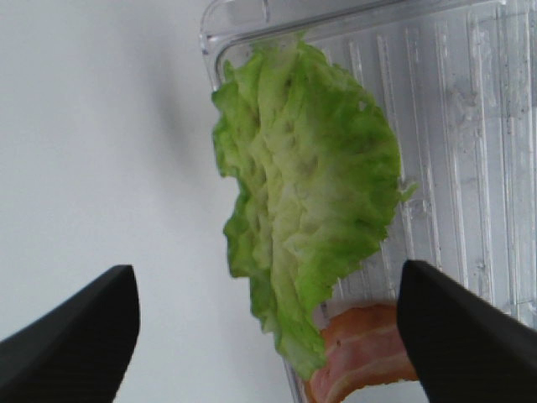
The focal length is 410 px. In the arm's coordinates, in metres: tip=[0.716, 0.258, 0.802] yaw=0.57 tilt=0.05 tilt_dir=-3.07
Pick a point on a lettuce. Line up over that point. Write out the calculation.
Lettuce: pixel (307, 201)
Where the gripper would land: (266, 292)
Offset right in the picture ≈ 0.015 m
Offset up in the picture ≈ 0.007 m
Picture right, in the arm's axes = (cos(yaw), sin(yaw)) = (cos(0.57), sin(0.57)) = (0.842, 0.540)
Picture up, in the arm's axes = (-sin(yaw), cos(yaw)) = (-0.540, 0.842)
Move = offset right × picture right + offset up × picture up = 0.015 × (0.842, 0.540) + 0.007 × (-0.540, 0.842) = (0.009, 0.014) m
New position = tip + move = (0.716, 0.258) + (0.009, 0.014) = (0.725, 0.272) m
Length of the move = √(0.009² + 0.014²) = 0.017 m
Lined up already (within 0.02 m)? 0.017 < 0.02, so yes
